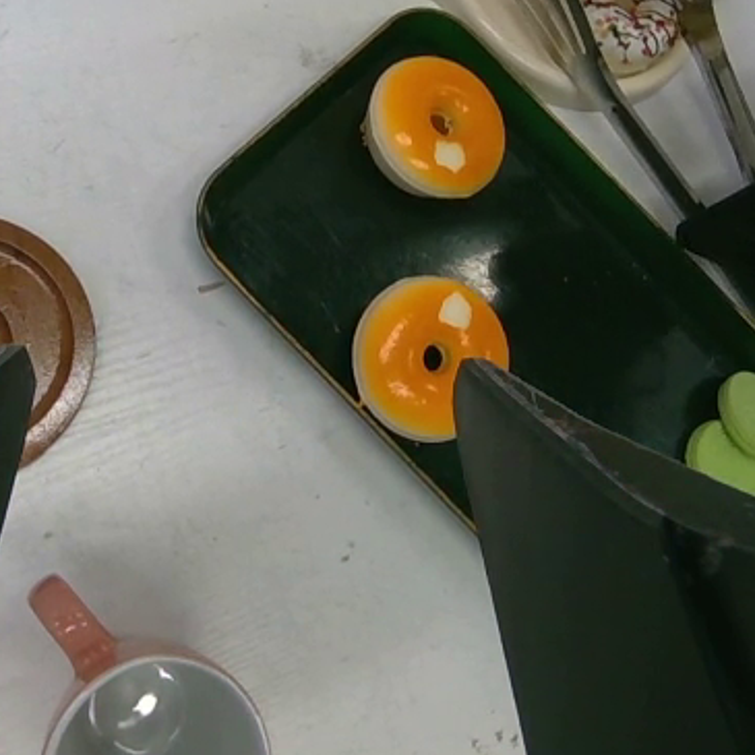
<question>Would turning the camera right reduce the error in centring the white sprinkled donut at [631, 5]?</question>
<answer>yes</answer>
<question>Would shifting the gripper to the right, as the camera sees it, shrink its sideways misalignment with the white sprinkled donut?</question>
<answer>yes</answer>
